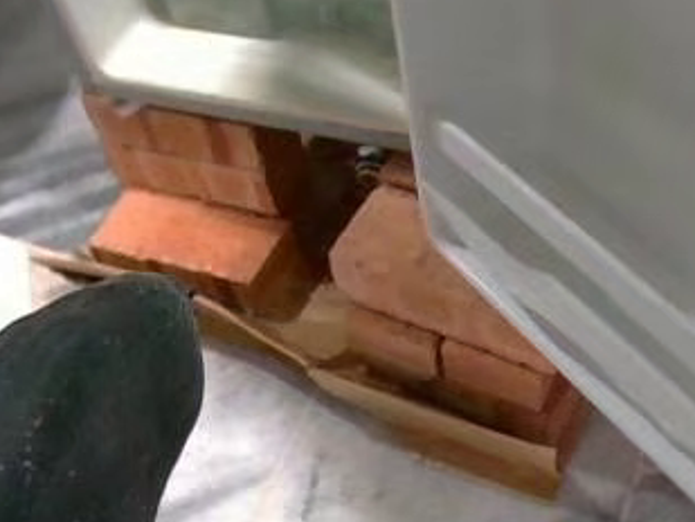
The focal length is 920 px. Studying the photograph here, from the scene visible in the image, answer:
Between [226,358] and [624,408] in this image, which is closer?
[624,408]

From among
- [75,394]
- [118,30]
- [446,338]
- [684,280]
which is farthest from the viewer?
[118,30]

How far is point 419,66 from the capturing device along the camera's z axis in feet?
1.75

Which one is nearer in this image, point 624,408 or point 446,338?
point 624,408

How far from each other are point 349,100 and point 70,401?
0.77m

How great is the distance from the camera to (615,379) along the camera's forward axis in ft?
1.71

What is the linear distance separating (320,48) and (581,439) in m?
0.44

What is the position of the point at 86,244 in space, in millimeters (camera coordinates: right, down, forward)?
(-305, -20, 1106)

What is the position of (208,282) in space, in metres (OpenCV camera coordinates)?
(-0.143, 0.022, 0.963)

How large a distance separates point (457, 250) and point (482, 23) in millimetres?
183

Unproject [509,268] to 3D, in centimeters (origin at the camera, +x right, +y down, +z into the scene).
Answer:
(10.1, 0.5, 56.7)

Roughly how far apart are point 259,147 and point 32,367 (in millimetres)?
857

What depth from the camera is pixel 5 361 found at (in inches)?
2.98

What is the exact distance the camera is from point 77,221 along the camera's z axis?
113.6 centimetres

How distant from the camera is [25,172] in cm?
121.1

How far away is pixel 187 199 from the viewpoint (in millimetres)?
1027

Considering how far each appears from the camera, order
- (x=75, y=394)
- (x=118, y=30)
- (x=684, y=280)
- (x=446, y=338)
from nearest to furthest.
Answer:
(x=75, y=394) → (x=684, y=280) → (x=446, y=338) → (x=118, y=30)

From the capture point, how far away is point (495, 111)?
519 millimetres

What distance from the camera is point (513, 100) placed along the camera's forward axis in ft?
1.65

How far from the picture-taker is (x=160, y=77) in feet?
2.91

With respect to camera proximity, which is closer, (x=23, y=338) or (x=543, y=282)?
(x=23, y=338)

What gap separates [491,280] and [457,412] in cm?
27.4

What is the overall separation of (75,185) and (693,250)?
870 mm
